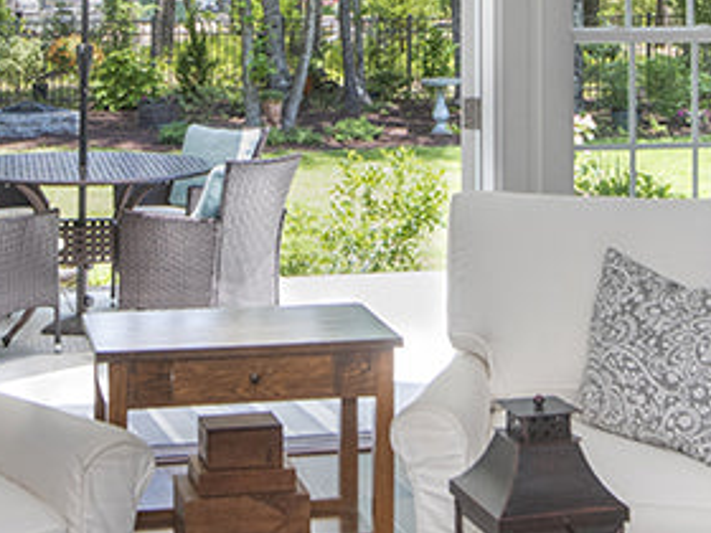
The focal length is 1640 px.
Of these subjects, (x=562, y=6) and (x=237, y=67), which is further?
(x=237, y=67)

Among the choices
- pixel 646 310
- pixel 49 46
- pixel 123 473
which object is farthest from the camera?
pixel 49 46

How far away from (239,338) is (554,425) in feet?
4.28

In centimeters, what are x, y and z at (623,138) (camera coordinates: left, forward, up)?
(-89, 551, 43)

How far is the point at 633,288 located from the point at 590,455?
451 millimetres

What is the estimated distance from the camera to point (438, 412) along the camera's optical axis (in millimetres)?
3347

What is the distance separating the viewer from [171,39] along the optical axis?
10.4 m

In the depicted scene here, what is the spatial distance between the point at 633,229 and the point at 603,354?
0.38 metres

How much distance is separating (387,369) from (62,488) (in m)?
0.88

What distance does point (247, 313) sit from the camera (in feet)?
12.5

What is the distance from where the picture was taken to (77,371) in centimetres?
634

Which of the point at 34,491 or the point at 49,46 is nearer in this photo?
the point at 34,491

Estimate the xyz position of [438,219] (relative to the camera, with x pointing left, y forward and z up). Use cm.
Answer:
(-50, 1002, 29)

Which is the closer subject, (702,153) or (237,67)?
(702,153)

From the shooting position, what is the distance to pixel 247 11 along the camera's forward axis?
10.5 meters

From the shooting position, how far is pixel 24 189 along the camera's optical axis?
275 inches

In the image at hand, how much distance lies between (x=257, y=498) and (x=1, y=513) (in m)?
0.78

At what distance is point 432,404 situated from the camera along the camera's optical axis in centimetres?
339

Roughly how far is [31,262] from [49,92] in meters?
3.96

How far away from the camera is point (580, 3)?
5400 mm

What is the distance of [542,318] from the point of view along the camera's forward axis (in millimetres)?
3785

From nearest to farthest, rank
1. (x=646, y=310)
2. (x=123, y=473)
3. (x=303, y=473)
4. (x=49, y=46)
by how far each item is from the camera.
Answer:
(x=123, y=473) → (x=646, y=310) → (x=303, y=473) → (x=49, y=46)

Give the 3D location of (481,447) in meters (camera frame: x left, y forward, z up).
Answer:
(-0.26, 3.44, -0.37)
